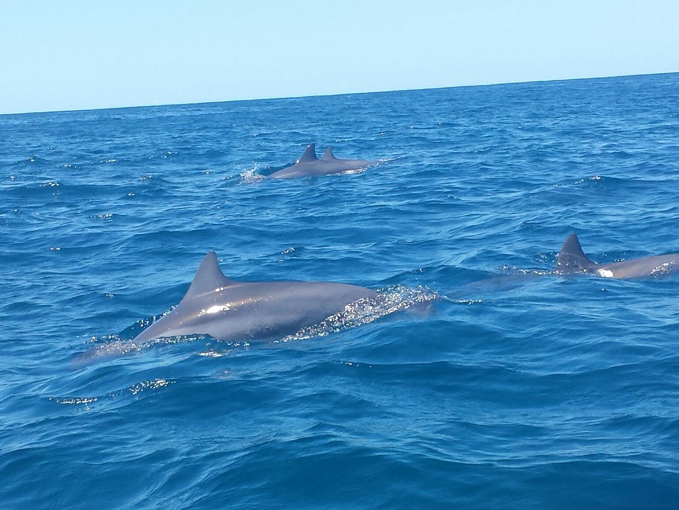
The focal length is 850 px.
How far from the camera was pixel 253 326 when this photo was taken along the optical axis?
431 inches

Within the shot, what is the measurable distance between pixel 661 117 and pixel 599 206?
2754 centimetres

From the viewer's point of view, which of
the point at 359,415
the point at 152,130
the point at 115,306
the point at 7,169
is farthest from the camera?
the point at 152,130

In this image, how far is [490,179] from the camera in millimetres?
25739

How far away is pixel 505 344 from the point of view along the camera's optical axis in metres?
10.2

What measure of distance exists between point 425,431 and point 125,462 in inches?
107

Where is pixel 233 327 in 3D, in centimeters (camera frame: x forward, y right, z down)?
(1095, -137, 94)

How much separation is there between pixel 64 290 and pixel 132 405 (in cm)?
636

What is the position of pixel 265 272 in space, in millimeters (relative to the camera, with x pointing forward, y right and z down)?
(15222, -1325, 314)

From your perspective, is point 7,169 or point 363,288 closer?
point 363,288

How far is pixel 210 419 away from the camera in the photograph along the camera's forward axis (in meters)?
8.51

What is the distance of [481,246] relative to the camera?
16.2 m

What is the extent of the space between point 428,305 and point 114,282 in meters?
6.19

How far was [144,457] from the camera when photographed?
7.66m

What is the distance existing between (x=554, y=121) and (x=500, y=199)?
26.8 m

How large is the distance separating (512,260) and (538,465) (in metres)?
8.43

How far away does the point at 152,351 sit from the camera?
10.8 m

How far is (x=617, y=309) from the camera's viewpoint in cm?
1139

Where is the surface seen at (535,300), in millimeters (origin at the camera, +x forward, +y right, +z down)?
(12081, 2790, 650)

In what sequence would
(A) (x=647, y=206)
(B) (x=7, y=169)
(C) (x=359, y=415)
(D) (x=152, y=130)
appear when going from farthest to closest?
(D) (x=152, y=130), (B) (x=7, y=169), (A) (x=647, y=206), (C) (x=359, y=415)

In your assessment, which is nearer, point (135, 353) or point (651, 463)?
point (651, 463)

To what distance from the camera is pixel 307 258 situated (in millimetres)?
16008
